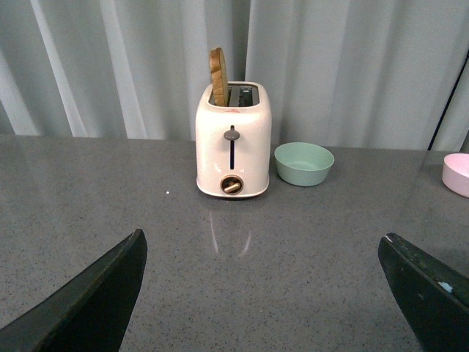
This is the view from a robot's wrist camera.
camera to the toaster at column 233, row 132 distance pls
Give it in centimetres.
44.1
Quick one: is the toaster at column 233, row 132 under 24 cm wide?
Yes
